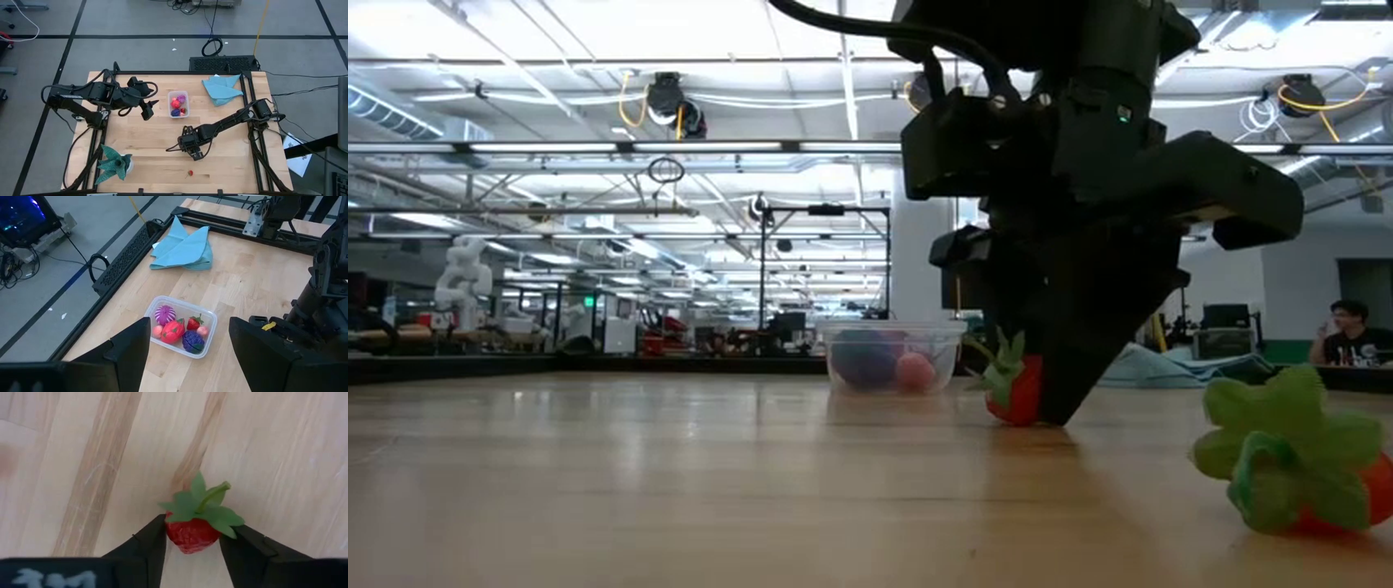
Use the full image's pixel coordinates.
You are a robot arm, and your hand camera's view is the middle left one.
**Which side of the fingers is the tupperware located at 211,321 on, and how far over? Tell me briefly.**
Around 81 millimetres to the right.

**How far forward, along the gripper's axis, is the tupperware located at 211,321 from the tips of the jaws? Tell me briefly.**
Roughly 303 millimetres ahead of the tips.

